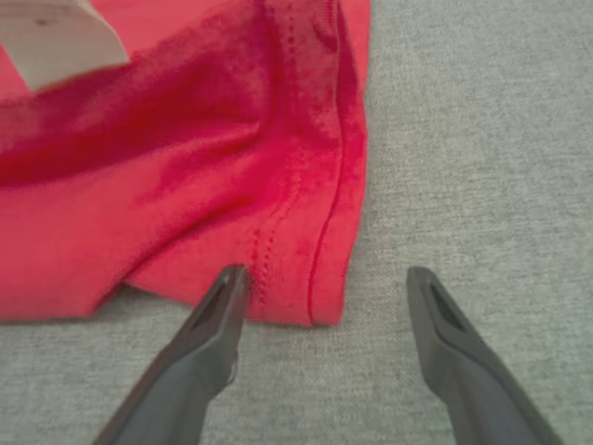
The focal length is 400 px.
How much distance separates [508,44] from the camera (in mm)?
156

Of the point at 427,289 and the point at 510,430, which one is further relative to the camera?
the point at 427,289

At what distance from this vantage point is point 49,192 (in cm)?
14.1

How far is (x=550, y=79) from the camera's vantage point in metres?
0.14

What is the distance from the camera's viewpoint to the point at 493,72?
14.8 cm

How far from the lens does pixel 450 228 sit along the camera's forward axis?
11.6 cm

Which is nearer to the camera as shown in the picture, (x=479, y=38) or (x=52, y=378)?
(x=52, y=378)

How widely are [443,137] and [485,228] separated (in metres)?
0.04

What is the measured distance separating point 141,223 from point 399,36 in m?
0.13

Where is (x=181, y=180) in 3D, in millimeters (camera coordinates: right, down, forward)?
(-37, -13, 131)

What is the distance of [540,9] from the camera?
167mm

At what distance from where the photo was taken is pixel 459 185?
12.3 centimetres

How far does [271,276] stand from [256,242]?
0.01m

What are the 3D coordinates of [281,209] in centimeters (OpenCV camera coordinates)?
(-0.4, -0.4, 12.0)

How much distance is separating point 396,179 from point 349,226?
0.03 meters

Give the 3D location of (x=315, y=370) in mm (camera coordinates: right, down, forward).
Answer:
(5, 38, 101)

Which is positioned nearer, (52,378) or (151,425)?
(151,425)

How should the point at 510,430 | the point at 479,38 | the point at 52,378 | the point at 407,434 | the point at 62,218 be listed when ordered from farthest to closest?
1. the point at 479,38
2. the point at 62,218
3. the point at 52,378
4. the point at 407,434
5. the point at 510,430

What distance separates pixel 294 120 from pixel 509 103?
0.249ft

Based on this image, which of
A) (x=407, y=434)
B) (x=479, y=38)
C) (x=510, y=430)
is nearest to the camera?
(x=510, y=430)

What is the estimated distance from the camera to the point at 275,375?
10.2 cm

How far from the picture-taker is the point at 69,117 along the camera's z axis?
13.2 cm
